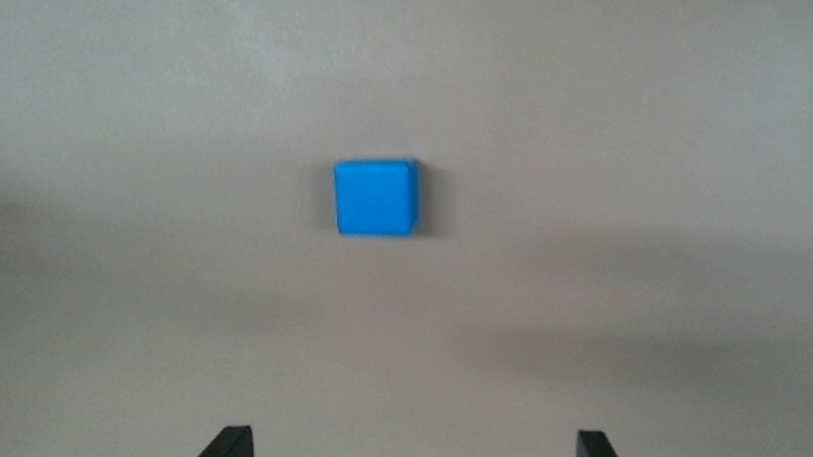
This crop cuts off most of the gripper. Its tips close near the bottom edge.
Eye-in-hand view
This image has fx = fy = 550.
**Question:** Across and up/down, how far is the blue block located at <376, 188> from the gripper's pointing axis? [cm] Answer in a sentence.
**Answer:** In the tool frame, pointing the fingers straight at the blue block located at <376, 188> calls for a shift of 4 cm to the left and 7 cm up.

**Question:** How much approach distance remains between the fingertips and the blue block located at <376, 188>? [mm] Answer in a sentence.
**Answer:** Depth-wise, along the approach, the blue block located at <376, 188> lies in front of the fingers by 216 mm.

